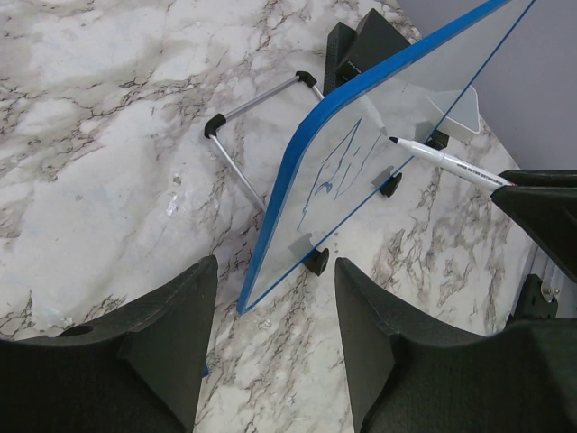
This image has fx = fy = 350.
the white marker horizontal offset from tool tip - right: 11.2 centimetres
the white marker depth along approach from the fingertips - 8.1 centimetres
